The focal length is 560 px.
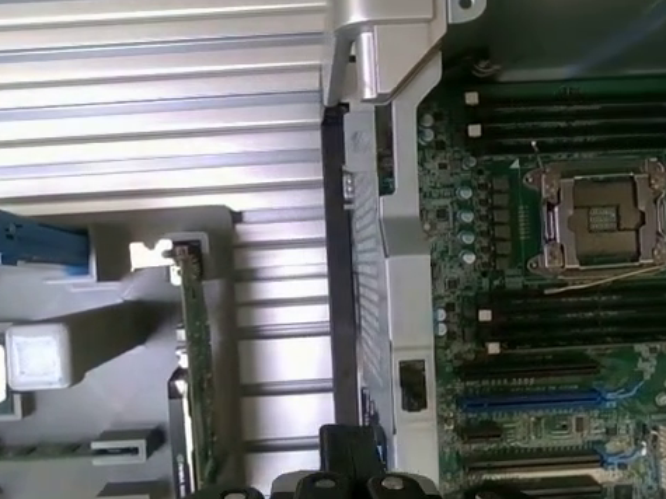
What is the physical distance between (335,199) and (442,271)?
83mm

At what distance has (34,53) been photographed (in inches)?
14.67

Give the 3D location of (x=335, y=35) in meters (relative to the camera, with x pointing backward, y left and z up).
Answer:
(-0.224, -0.001, 0.085)

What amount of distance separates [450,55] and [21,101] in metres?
0.284

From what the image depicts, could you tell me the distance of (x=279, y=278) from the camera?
0.377 m

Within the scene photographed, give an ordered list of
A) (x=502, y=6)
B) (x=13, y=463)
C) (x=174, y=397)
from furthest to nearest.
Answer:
1. (x=13, y=463)
2. (x=174, y=397)
3. (x=502, y=6)

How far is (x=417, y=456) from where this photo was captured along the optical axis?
208mm

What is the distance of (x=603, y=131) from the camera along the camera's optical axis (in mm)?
367

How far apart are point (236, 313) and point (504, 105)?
222mm

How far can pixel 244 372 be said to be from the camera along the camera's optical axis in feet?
1.230

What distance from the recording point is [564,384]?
0.364m

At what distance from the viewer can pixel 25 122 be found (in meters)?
0.371

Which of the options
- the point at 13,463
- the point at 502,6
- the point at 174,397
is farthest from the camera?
the point at 13,463

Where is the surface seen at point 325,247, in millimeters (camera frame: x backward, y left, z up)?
(-362, 5, 1)

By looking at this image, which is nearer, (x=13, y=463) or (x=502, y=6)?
(x=502, y=6)

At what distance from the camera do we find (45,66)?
1.224 ft

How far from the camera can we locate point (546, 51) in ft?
1.048

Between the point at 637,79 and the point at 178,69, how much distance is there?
0.302m

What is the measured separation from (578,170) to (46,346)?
325 millimetres

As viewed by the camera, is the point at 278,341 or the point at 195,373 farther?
the point at 278,341

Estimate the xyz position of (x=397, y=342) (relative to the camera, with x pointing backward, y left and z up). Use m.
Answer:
(-0.209, -0.024, -0.035)

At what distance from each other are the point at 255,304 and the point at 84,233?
0.389ft

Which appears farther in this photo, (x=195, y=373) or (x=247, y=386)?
(x=247, y=386)
